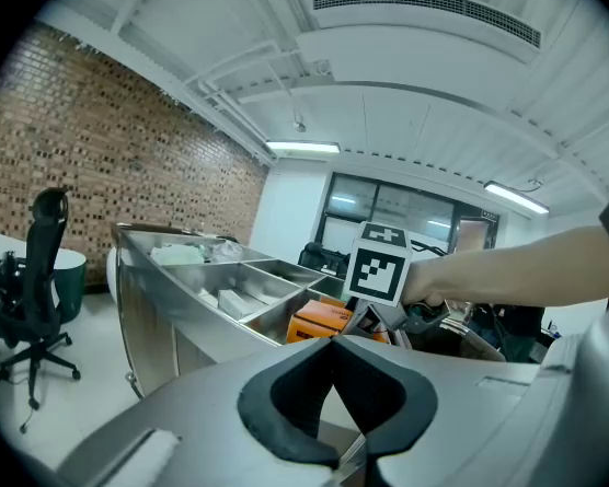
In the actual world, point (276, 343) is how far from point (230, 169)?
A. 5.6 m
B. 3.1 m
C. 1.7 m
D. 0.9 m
B
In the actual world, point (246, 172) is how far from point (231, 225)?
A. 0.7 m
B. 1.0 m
B
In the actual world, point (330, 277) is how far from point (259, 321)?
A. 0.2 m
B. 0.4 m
B
